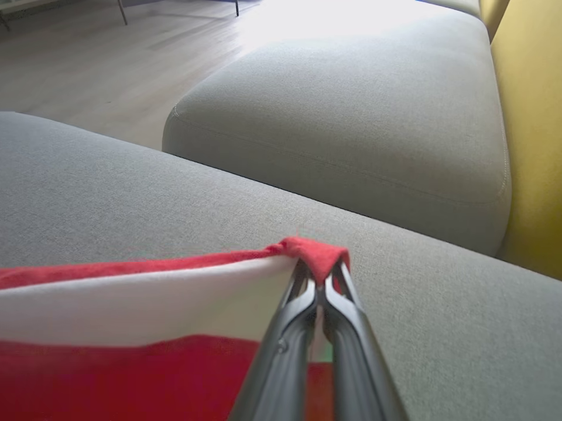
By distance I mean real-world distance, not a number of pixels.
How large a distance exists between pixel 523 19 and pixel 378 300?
67.5cm

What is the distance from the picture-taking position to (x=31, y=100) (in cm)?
133.0

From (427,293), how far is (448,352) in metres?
0.047

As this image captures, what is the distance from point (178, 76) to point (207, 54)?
28.8cm

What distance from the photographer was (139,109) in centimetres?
125.4

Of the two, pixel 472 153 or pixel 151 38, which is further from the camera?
pixel 151 38

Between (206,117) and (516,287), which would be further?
(206,117)

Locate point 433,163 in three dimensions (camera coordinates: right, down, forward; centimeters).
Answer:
(21.2, -6.6, 38.4)

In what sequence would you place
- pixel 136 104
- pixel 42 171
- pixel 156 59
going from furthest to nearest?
1. pixel 156 59
2. pixel 136 104
3. pixel 42 171

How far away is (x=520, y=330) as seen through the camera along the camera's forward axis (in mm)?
198

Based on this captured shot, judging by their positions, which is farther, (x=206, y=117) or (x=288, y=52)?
(x=288, y=52)

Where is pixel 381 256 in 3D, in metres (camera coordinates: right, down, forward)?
(0.090, 0.041, 0.251)

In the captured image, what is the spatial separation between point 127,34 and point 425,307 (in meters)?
2.317

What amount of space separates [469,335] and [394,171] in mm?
243

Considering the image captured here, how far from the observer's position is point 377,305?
21.5 centimetres

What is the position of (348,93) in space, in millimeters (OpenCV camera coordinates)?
(120, -209, 506)

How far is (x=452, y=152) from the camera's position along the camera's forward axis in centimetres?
39.7

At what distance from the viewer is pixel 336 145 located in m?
0.418

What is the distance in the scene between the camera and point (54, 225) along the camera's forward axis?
11.04 inches

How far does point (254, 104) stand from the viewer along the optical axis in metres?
0.487

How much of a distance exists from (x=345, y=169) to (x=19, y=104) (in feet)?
5.043

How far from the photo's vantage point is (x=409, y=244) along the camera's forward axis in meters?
0.263

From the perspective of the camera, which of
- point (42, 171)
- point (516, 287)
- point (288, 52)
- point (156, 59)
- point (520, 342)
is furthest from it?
point (156, 59)
